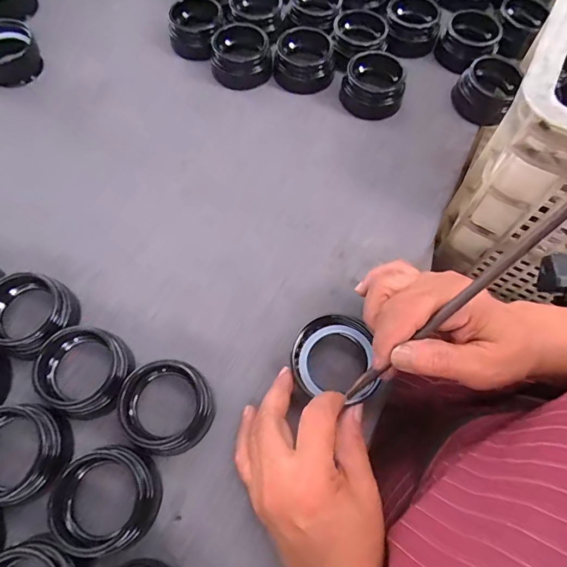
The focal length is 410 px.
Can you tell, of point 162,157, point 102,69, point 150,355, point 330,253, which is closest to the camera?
point 150,355

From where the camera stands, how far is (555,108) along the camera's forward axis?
0.994 feet

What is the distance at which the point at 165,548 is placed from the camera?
281 mm

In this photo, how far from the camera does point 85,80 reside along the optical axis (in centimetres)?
49.1

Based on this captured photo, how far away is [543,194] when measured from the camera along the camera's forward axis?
0.377m

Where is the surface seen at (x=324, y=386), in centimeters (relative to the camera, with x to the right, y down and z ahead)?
(3.2, 8.2, 32.9)

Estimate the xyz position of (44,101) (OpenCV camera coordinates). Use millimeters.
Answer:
(-277, -211, 477)

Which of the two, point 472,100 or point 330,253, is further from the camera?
point 472,100

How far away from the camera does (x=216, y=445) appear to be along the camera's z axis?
30.8 cm

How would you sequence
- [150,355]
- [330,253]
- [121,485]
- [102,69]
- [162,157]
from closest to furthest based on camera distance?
[121,485] → [150,355] → [330,253] → [162,157] → [102,69]

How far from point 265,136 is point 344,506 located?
352 millimetres

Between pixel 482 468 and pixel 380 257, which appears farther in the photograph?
pixel 380 257

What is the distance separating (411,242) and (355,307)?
0.283 ft

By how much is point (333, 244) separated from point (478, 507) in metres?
0.235

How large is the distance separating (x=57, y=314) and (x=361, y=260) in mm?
266

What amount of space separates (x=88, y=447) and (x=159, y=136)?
1.048 feet

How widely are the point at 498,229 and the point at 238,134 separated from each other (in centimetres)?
29.6

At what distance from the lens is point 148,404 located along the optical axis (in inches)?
12.57

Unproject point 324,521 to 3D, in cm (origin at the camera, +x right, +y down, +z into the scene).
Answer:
(2.3, 13.5, 23.4)

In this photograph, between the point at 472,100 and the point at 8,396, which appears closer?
the point at 8,396

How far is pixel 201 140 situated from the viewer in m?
0.441

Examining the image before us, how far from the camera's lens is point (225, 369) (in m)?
0.334

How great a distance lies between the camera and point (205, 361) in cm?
33.7
